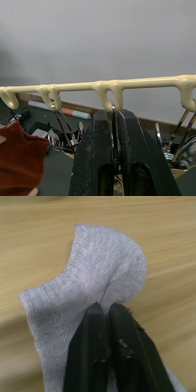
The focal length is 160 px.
Tell me the distance from the camera to the grey sock located at [96, 273]. Measure in mm.
97 mm
How far is the point at [31, 276] from me, looking through this camera, in mm?
97 mm
Tell me the distance from the viewpoint to the point at [162, 316]. Measure in mm.
116 mm
Distance from camera: which is greater, the point at [19, 352] or the point at [186, 249]?
the point at [186, 249]
Find the distance between the point at [141, 317] and the camera. Measure in mm.
110 mm
distance camera the point at [81, 298]
Measure in mm.
94 mm
